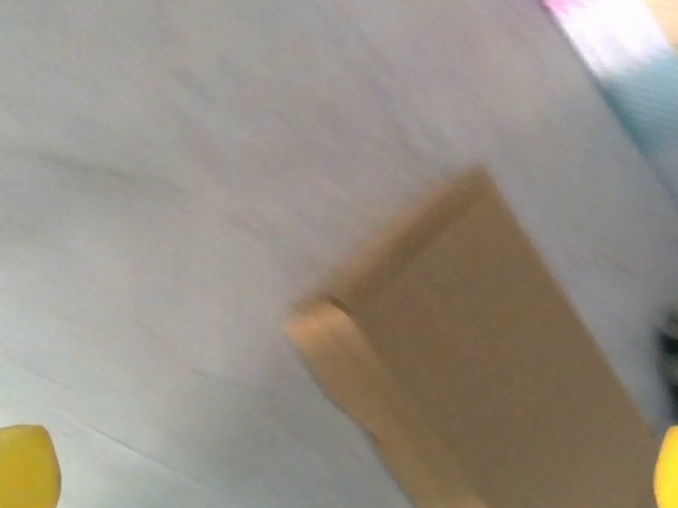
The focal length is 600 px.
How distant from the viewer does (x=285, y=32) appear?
39.9cm

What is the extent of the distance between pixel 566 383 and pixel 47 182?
343 millimetres

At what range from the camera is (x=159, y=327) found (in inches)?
12.55

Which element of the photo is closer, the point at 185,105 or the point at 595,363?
the point at 185,105

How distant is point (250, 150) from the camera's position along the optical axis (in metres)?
0.368

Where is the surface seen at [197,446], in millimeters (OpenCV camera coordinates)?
(-75, 102, 318)

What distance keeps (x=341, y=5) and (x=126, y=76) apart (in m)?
0.176

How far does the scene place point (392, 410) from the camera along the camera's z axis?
0.344 metres

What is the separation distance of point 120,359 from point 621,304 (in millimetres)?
442

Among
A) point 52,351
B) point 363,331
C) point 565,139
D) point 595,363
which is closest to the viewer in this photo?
point 52,351

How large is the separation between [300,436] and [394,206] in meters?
0.169

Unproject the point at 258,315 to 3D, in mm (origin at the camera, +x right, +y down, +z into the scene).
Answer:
(-47, 36, 350)

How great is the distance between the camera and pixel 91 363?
0.977 ft

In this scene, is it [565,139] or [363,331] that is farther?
[565,139]

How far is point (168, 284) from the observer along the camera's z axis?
325mm

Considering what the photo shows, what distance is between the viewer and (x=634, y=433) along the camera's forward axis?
0.432 meters

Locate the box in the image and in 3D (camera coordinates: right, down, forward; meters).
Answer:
(498, 371), at (0.100, 0.073, 0.372)

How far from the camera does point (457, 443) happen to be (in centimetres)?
34.3
